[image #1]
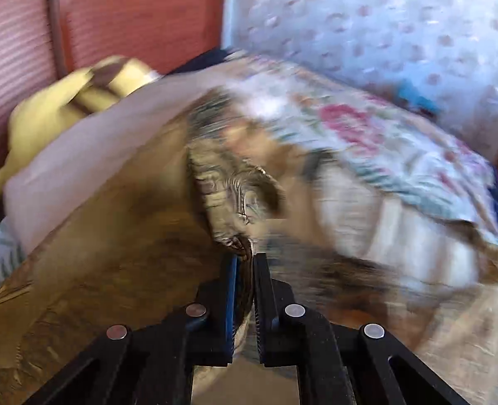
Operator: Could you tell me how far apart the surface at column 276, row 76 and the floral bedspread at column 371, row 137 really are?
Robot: Approximately 42.2 cm.
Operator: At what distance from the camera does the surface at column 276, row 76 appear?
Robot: Approximately 86.1 cm.
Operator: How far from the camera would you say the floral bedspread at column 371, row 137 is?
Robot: Approximately 65.4 cm.
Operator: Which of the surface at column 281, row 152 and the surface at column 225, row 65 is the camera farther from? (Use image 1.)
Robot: The surface at column 225, row 65.
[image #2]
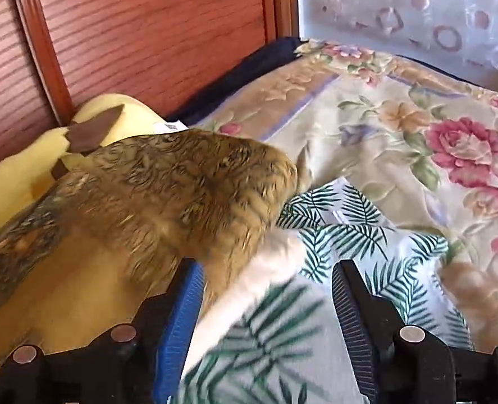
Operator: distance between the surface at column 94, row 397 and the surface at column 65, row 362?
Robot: Approximately 1.6 cm.
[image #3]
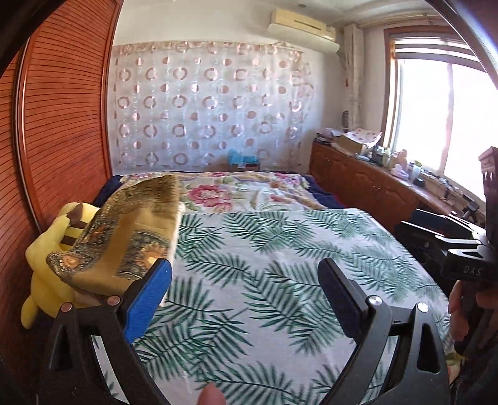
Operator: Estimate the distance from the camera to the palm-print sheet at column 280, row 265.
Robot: Approximately 31.6 cm.
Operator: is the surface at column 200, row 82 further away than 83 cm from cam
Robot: Yes.
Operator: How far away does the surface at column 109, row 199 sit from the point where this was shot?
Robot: Approximately 34.7 cm.
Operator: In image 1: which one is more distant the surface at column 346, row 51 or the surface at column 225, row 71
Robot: The surface at column 346, row 51.
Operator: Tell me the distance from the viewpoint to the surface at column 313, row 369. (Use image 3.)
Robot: Approximately 16.1 cm.
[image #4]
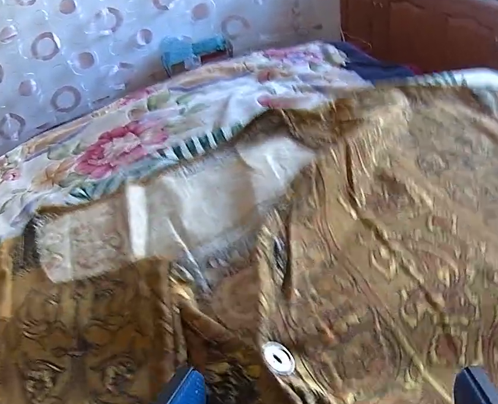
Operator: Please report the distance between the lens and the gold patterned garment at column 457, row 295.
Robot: Approximately 13.3 cm.
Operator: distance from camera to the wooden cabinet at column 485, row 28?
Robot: Approximately 102.4 cm.
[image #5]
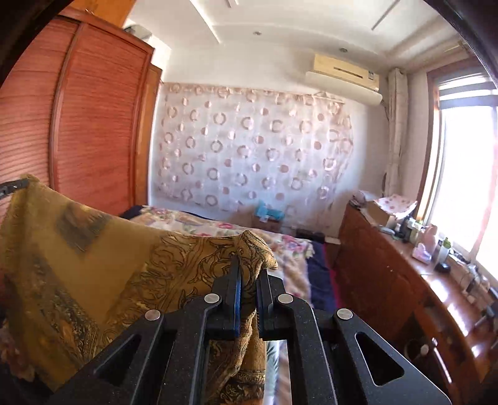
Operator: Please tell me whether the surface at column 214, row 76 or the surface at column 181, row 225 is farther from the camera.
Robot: The surface at column 214, row 76.
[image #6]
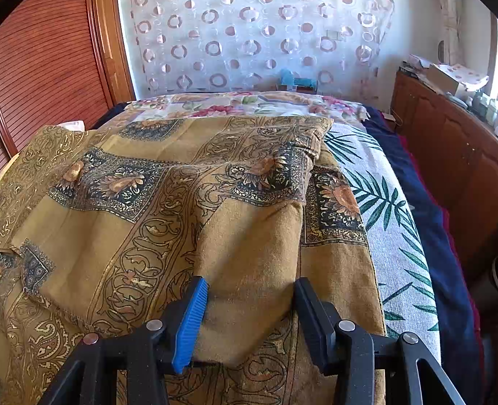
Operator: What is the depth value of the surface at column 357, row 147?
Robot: Approximately 25.0 cm.
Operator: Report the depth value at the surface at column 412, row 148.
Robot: Approximately 126.7 cm.
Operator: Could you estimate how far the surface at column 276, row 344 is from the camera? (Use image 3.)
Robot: Approximately 19.5 cm.
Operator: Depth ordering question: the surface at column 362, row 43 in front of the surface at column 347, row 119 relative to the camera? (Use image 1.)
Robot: No.
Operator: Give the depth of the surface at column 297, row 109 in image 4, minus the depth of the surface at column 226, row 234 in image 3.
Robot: -11.9 cm.
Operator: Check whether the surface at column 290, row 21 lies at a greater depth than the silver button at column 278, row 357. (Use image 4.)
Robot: Yes.
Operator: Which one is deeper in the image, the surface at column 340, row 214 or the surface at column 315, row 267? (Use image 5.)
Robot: The surface at column 340, row 214.
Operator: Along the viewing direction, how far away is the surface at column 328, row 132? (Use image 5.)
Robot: Approximately 176.0 cm.
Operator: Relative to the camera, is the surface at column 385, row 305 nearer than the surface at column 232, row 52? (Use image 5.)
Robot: Yes.
